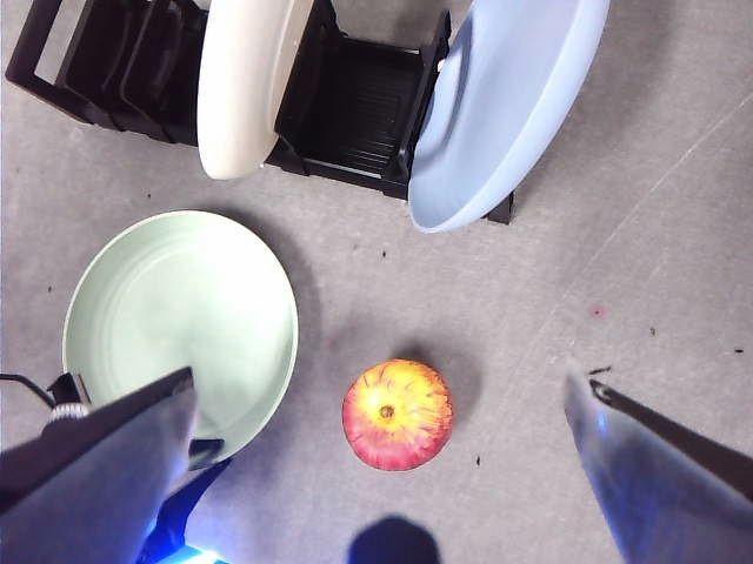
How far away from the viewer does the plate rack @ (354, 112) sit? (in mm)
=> 423 mm
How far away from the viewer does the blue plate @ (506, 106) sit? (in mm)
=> 321 mm
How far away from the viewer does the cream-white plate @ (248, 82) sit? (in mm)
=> 277 mm
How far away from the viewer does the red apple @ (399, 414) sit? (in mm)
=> 328 mm
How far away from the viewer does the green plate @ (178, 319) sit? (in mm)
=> 433 mm
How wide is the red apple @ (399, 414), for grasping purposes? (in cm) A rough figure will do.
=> 7 cm
